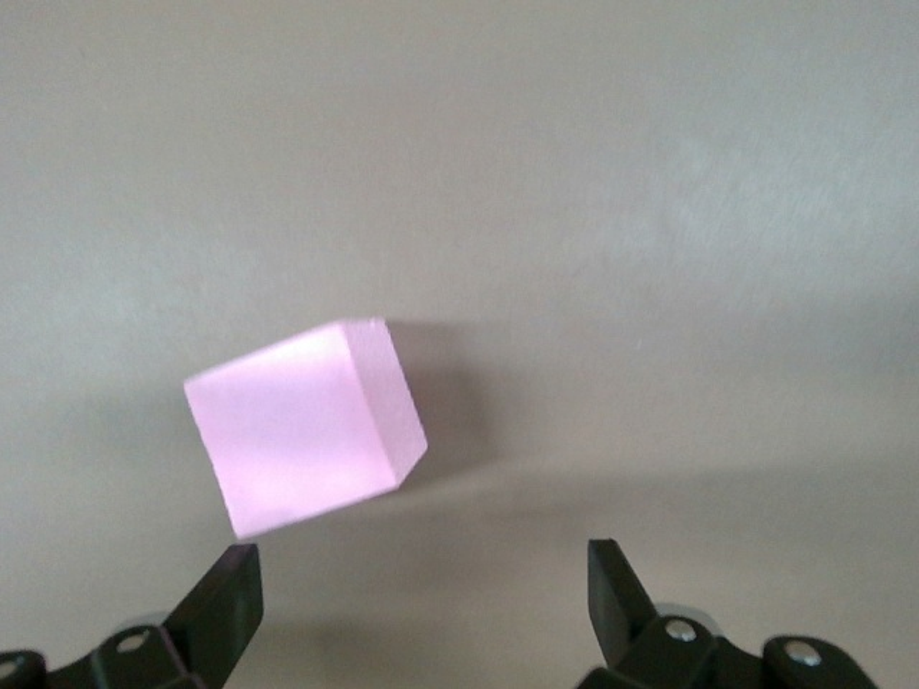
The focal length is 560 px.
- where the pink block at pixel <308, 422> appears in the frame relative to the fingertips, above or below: Above
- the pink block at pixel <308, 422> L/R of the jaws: Left
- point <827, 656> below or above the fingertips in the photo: Below
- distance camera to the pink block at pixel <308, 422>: 18 centimetres
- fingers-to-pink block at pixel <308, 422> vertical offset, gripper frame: 3 centimetres up
